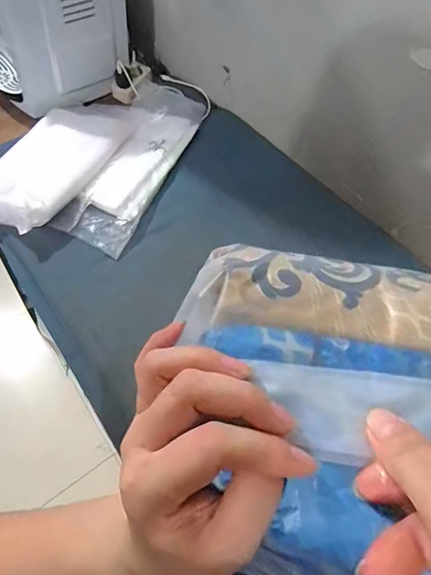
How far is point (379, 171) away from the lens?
0.772 meters

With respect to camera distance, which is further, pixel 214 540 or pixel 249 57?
pixel 249 57

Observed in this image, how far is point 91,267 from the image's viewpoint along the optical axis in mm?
740

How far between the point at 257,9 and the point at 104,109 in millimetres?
407

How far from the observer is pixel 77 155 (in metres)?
0.836

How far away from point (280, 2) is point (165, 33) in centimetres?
47.3

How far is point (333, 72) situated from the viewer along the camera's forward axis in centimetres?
74.0

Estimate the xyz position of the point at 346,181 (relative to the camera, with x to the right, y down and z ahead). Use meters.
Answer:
(0.249, -0.207, 0.818)

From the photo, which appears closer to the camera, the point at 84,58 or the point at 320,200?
the point at 320,200

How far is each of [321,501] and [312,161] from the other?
29.36 inches

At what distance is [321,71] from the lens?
0.754m

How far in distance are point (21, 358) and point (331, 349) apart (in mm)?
1506

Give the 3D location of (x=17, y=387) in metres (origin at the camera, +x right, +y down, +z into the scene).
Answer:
(-0.717, 0.354, 1.491)

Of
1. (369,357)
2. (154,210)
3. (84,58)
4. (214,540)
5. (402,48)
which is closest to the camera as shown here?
(214,540)

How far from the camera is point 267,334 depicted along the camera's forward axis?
0.222m

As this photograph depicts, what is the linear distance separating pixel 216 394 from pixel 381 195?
701mm

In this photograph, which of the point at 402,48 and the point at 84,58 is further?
the point at 84,58

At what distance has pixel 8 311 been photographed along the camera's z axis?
152.4cm

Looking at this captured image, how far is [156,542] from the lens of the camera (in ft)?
0.642

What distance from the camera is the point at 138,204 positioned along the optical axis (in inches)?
30.93

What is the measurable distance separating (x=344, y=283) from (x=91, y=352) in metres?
0.606

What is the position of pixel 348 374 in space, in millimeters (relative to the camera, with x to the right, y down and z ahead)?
(65, 42, 220)

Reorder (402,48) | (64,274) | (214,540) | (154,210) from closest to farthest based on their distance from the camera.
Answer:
(214,540) → (402,48) → (64,274) → (154,210)
